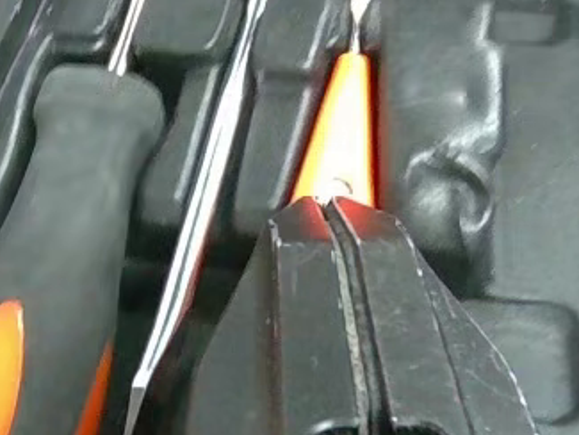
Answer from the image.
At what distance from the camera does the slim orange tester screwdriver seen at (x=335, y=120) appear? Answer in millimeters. 117 mm
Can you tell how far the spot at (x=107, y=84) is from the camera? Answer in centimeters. 11.6 cm
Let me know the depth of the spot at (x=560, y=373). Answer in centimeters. 10.8 cm
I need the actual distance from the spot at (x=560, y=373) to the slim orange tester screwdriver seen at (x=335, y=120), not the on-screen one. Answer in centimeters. 5.2 cm
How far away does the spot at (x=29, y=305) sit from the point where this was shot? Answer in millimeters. 97 mm
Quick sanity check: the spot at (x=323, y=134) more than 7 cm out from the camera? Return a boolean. true
